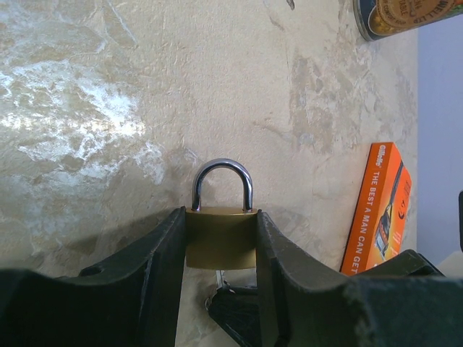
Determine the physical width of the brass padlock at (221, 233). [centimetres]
about 3.5 centimetres
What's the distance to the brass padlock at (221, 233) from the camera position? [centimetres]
about 13.7 centimetres
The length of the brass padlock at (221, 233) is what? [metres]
about 0.056 metres
